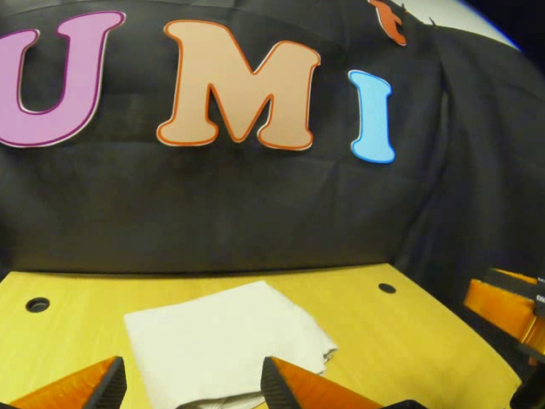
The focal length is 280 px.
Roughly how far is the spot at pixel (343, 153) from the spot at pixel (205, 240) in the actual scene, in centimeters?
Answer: 35.9 centimeters
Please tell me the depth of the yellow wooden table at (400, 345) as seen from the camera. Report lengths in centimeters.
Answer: 40.5 centimeters
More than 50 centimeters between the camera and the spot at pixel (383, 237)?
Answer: Yes
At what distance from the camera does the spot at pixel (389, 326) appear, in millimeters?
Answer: 463 millimeters
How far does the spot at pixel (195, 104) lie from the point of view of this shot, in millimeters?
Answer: 408 millimeters
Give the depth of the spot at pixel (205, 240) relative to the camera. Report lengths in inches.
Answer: 20.2 inches
